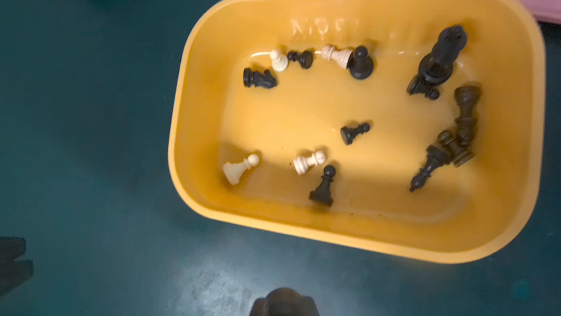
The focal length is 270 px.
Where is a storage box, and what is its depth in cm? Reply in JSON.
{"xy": [193, 112], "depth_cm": 21.6}
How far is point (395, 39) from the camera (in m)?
0.209
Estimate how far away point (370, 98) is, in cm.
22.0
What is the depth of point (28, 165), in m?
0.313
